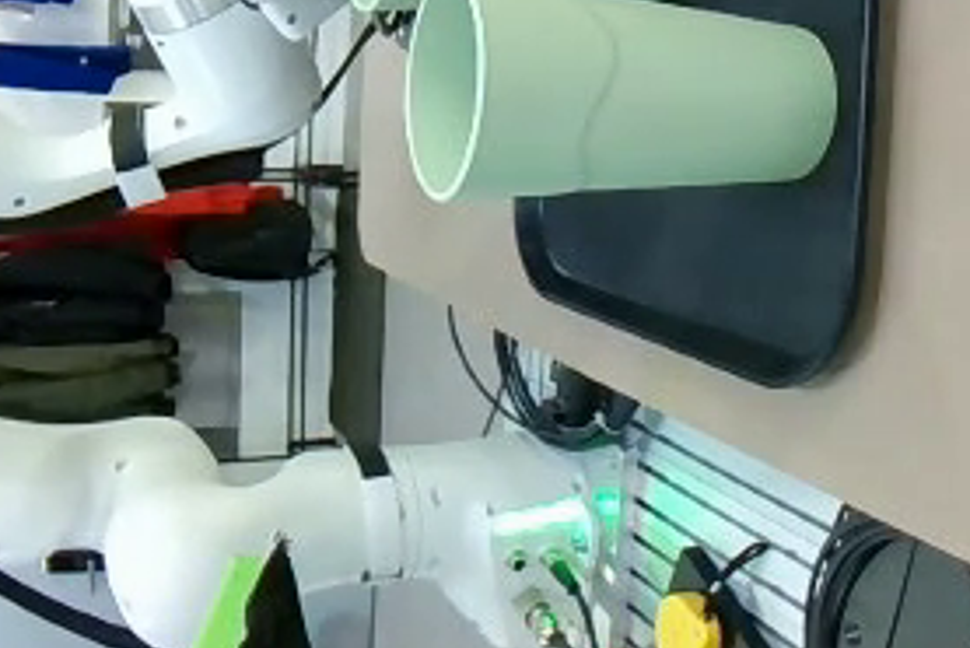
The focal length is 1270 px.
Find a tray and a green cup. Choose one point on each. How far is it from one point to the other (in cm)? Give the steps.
Tray: at (740, 278), depth ≈ 57.4 cm
Green cup: at (548, 89), depth ≈ 44.2 cm
Gap in the image plane ≈ 10.7 cm
Depth gap = 57.4 − 44.2 = 13.2 cm
Total distance = √(gap in the image plane² + depth gap²) = √(10.7² + 13.2²) = 17.0 cm
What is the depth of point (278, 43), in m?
0.76
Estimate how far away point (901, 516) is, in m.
0.47
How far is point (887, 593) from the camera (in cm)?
68.2
